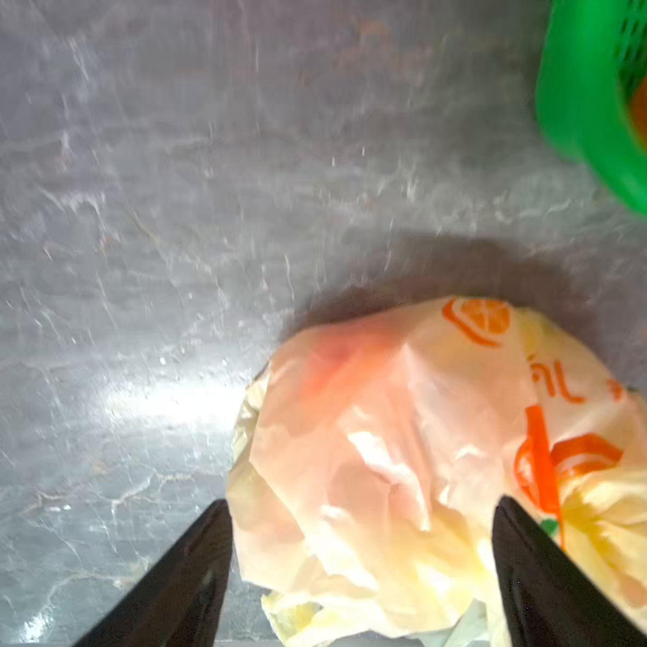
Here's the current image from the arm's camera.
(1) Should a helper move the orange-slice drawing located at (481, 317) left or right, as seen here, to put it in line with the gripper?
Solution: Left
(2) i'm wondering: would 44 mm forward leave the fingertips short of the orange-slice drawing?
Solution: Yes
